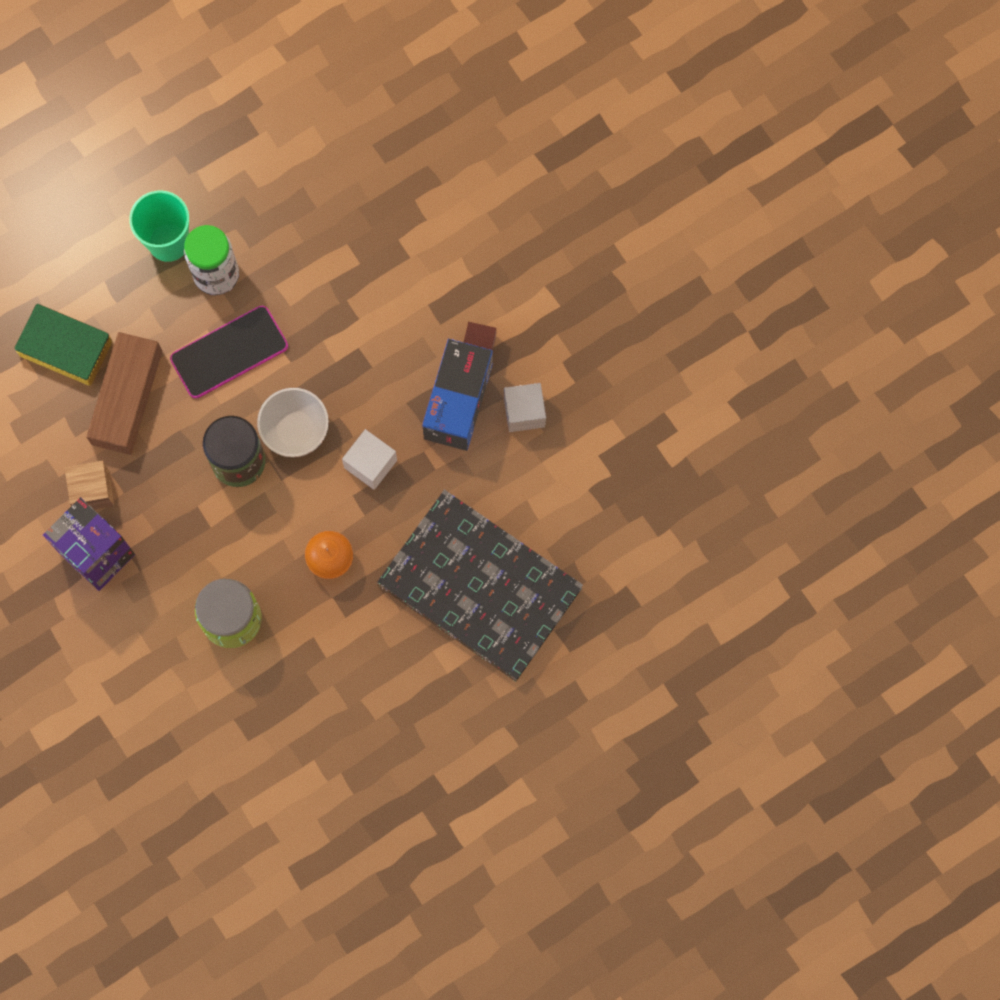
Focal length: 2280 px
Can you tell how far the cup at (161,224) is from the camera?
3.18 metres.

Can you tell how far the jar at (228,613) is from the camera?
2.97 metres.

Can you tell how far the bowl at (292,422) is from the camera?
3.12 metres.

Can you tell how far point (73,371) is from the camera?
3.10 metres.

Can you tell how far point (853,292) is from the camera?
3.18 metres.

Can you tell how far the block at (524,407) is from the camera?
3.08 metres.

